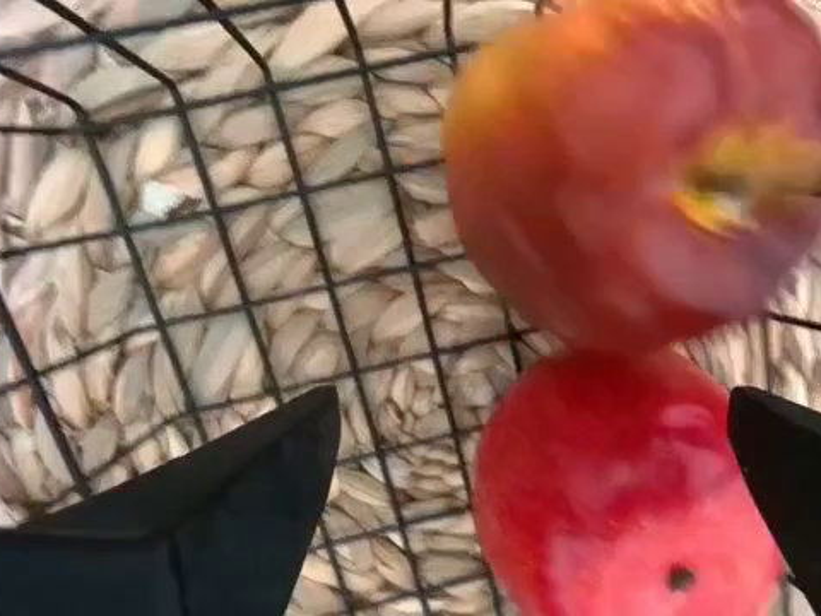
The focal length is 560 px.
Input: Find the left/right offset of the red apple near 621,527 relative to the tips of the gripper. I need it in centimeters.
Output: right by 1.8 cm
